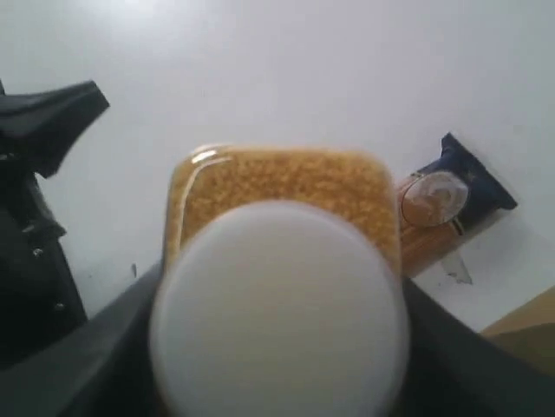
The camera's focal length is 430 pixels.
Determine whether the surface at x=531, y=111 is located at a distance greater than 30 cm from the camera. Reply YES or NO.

YES

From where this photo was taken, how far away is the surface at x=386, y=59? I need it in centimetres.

~56 cm

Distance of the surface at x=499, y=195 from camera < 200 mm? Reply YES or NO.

NO

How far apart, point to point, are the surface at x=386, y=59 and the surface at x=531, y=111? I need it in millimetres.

~180 mm

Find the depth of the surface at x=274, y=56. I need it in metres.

~0.59 m

